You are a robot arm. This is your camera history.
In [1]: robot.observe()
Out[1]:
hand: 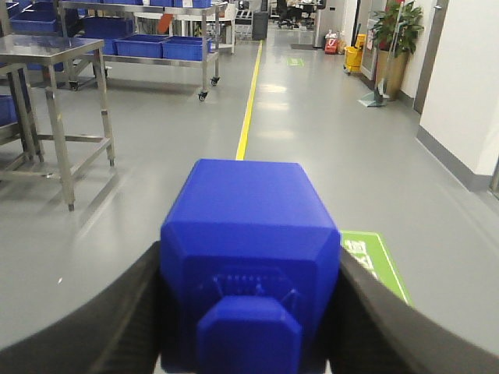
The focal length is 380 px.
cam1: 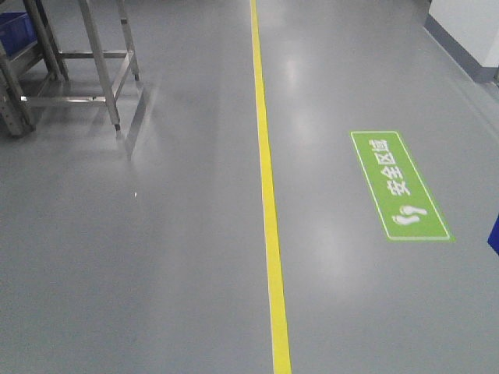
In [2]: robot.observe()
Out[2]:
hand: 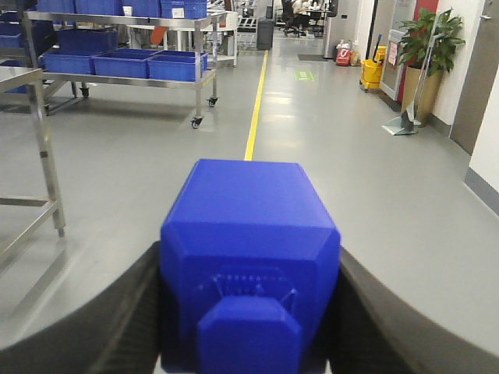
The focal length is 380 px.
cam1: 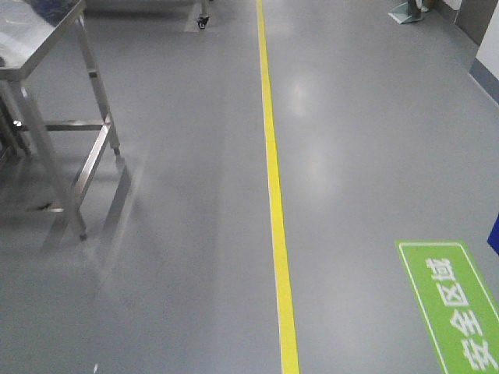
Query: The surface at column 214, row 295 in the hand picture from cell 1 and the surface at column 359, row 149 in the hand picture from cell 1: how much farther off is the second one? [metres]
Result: 2.88 m
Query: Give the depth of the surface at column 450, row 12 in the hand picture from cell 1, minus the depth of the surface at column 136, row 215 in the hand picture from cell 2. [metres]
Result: 0.75 m
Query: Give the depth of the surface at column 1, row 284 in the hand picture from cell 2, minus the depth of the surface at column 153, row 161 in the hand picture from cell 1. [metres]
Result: -1.06 m
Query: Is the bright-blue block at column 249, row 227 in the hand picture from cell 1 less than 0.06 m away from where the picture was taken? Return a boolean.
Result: false
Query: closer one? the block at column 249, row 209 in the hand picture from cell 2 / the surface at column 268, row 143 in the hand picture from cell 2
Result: the block at column 249, row 209 in the hand picture from cell 2
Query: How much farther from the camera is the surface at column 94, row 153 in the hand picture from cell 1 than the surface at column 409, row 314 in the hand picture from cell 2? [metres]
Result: 2.15 m
